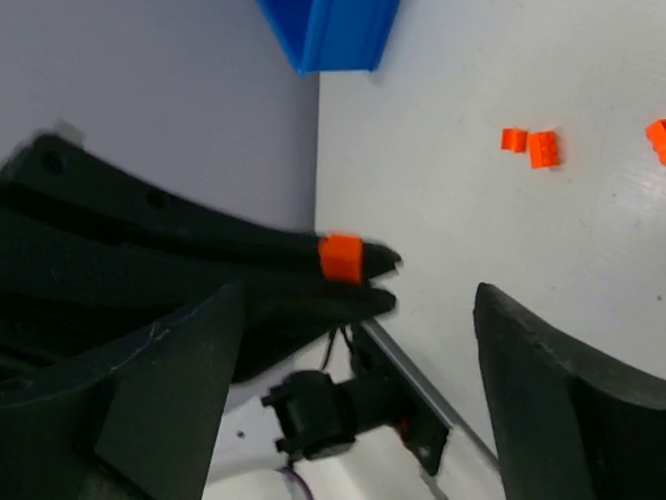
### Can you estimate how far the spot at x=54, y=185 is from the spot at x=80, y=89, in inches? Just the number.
20.0

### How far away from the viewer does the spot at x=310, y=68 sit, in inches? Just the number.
19.4

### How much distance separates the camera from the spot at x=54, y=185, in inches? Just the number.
6.3

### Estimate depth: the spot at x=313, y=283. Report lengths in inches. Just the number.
6.3

